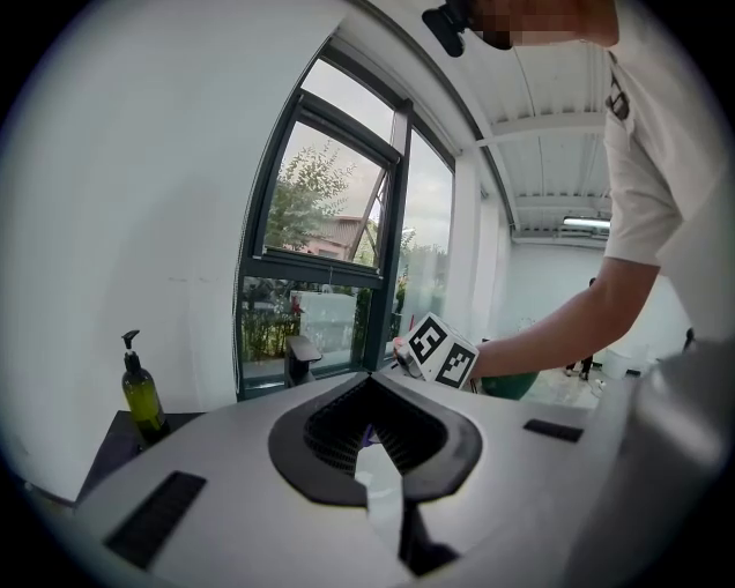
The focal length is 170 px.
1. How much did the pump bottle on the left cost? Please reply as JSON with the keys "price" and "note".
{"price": null, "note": "The photo doesn't show what the bottle cost."}
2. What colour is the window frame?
Dark grey
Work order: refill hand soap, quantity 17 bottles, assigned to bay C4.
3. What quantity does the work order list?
17 bottles
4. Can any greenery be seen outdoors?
Yes, there are trees and bushes outside.
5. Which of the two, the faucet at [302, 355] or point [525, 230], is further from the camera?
point [525, 230]
